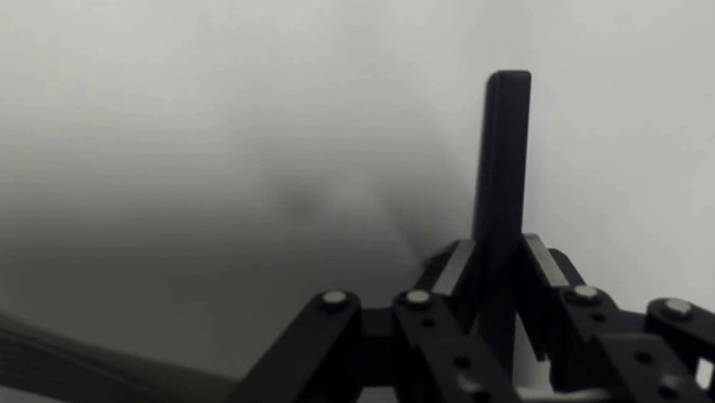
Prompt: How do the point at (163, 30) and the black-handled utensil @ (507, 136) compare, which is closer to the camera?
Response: point at (163, 30)

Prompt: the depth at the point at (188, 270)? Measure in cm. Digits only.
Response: 15

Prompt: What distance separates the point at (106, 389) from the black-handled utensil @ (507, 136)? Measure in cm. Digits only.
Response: 13

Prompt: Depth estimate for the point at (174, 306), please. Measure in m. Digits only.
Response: 0.16

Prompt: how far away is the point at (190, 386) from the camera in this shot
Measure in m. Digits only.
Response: 0.17

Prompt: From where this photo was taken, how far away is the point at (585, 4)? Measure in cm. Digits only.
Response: 16

